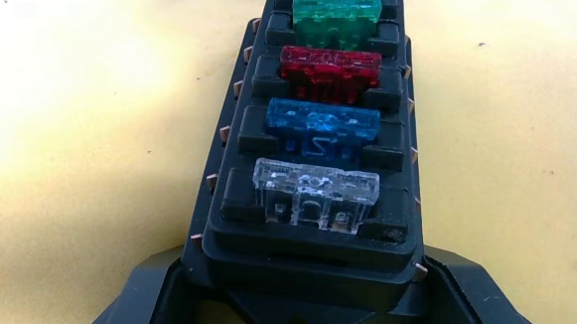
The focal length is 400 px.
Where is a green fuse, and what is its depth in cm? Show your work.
Location: (329, 23)
Edge pixels: (294, 24), (375, 23)
Size in the image = √((375 - 294)² + (24 - 23)²) = 81 px
Actual size ≈ 2.1 cm
Depth = focal length · actual size / size in the image = 400 · 2.1 / 81 = 10.4 cm
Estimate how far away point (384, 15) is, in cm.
11.1
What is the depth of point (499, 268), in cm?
9.4
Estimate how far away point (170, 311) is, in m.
0.069
